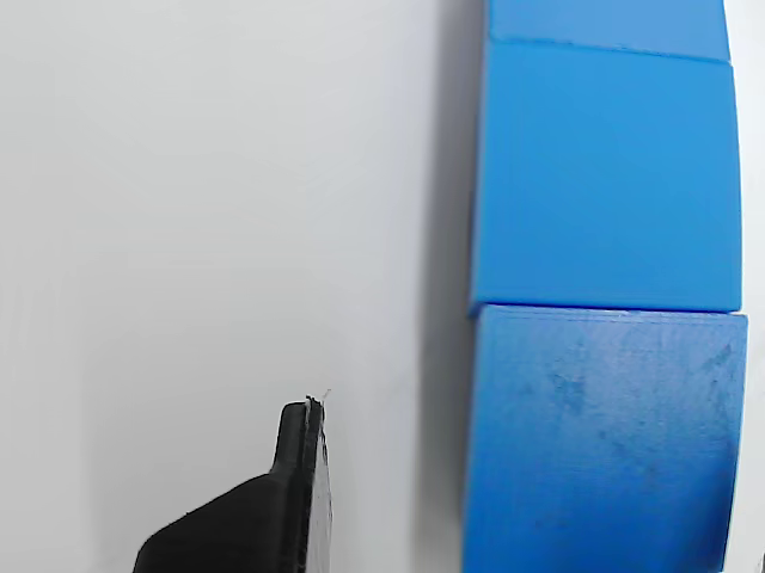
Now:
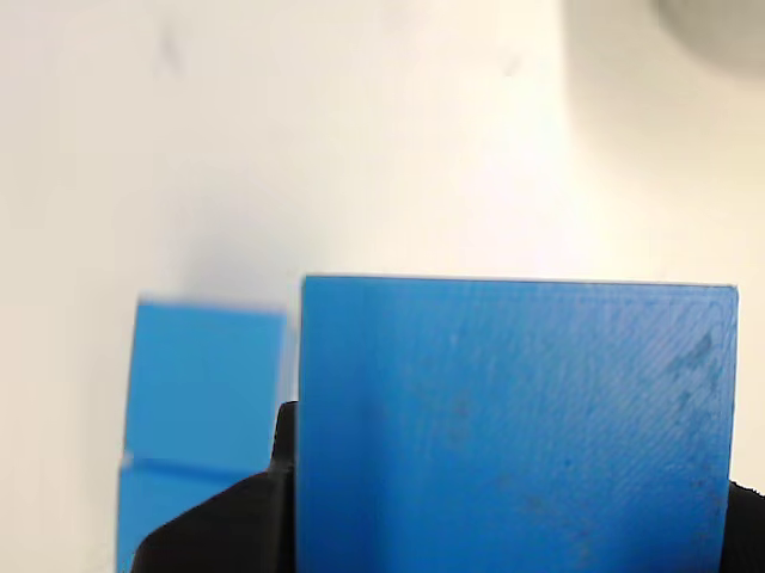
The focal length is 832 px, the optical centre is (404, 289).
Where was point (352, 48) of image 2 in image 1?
out of view
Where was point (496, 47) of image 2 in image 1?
out of view
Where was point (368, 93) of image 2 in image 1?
out of view
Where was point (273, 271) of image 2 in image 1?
out of view
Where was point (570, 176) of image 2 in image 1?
out of view
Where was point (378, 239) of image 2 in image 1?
out of view
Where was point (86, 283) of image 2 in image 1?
out of view
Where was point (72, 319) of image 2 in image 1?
out of view
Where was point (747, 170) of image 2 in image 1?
out of view
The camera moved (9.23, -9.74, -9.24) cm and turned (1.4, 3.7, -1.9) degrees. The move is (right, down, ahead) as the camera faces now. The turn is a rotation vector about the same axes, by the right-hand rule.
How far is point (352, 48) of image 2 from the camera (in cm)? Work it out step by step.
In image 1: out of view, so can't triangulate
Depth ≈ 30.7 cm
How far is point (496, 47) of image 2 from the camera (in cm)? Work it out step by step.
In image 1: out of view, so can't triangulate
Depth ≈ 30.9 cm
